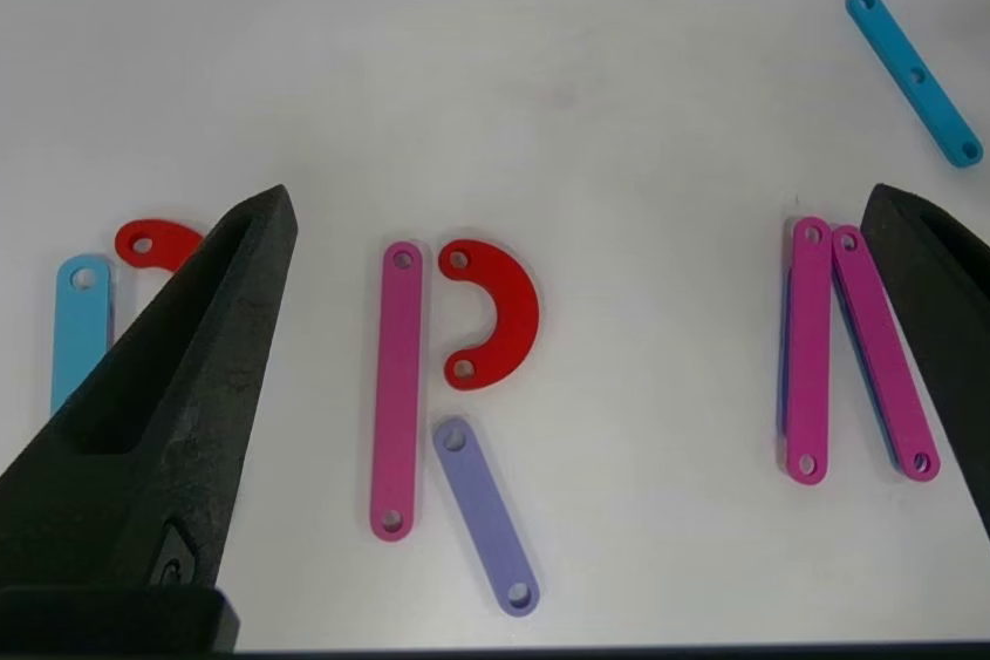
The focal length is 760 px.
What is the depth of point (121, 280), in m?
0.325
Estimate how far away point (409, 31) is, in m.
0.381
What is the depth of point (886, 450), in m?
0.372
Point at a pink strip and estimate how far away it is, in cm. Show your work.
Pixel: (397, 395)
Edges: (391, 541), (404, 242)
Size in the image = √((404 − 391)² + (541 − 242)²) = 299 px
True size ≈ 12.9 cm
Depth = focal length × true size ÷ size in the image = 760 × 12.9 ÷ 299 = 32.8 cm
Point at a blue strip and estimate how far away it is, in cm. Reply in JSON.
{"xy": [954, 137], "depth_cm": 41.9}
